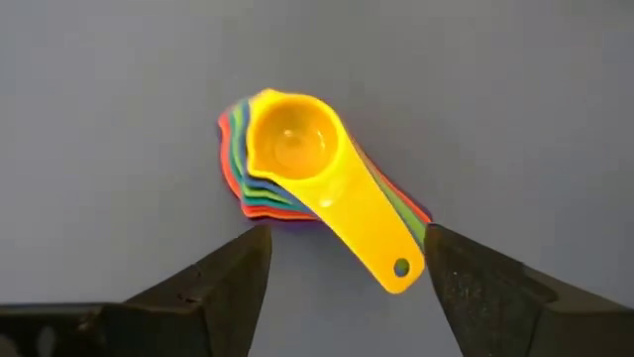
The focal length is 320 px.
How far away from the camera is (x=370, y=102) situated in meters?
0.261

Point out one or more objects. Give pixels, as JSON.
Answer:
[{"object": "cups", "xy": [297, 159]}]

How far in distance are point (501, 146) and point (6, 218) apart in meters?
0.366

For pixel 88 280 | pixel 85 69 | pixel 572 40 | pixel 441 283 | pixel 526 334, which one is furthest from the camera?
pixel 572 40

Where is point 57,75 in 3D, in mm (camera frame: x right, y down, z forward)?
(-200, -81, 243)

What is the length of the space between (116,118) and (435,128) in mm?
247

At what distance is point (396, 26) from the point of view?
0.283 meters

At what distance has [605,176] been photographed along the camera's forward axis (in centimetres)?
26.2

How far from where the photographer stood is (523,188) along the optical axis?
0.253 metres

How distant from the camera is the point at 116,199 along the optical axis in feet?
0.732

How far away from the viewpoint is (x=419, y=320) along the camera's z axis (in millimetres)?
220

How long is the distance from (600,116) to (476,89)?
0.113 metres

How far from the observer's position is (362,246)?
6.19 inches

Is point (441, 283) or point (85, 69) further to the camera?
point (85, 69)

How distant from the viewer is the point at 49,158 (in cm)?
22.6

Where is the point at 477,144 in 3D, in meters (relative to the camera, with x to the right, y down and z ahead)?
(0.128, -0.031, 0.260)

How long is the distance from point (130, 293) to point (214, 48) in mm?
193

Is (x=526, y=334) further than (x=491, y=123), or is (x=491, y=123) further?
(x=491, y=123)
